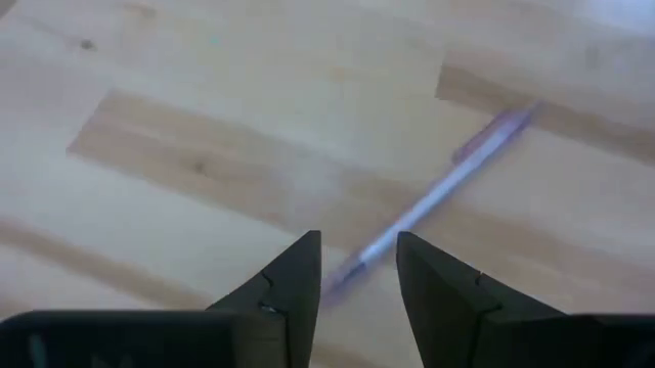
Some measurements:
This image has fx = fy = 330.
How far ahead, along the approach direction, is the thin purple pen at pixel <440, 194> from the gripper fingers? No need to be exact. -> about 4 cm
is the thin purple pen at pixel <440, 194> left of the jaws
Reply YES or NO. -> NO
